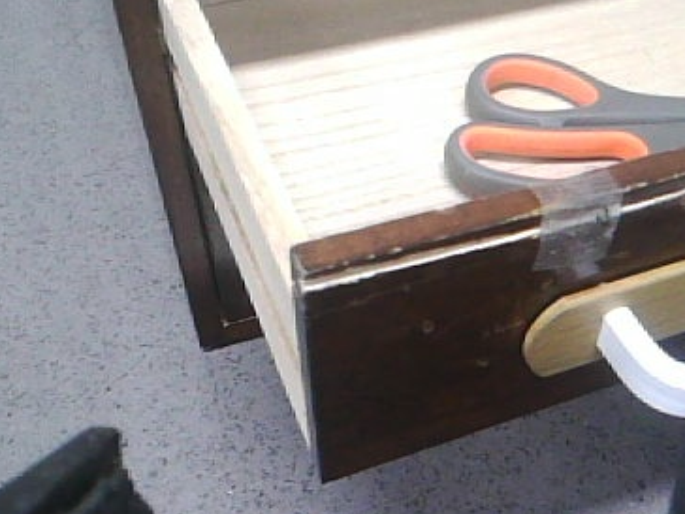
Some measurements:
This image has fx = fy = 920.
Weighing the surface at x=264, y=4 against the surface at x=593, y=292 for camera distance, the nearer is the surface at x=593, y=292.
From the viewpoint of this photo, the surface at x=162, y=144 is 35.2 centimetres away.
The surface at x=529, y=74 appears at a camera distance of 34.4 centimetres.
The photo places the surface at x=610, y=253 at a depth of 21.2 centimetres.
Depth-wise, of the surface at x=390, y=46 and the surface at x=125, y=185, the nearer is the surface at x=390, y=46.
